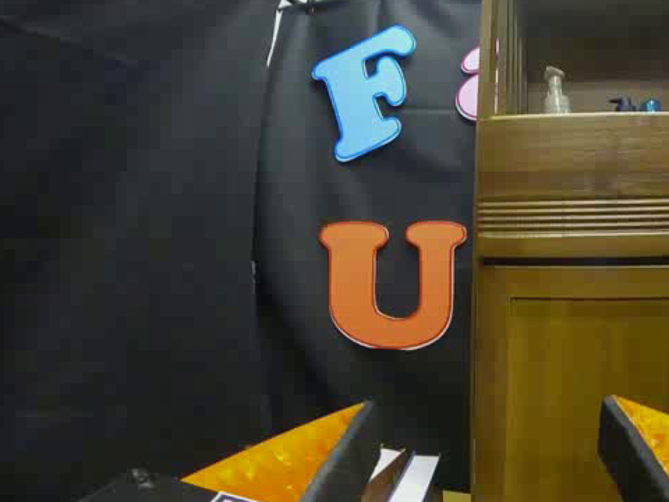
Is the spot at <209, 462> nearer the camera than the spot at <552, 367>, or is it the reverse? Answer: spot at <552, 367>
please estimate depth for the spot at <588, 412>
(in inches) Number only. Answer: 14.2
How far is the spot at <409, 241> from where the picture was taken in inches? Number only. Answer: 38.3
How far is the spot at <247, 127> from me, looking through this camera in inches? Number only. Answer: 40.3
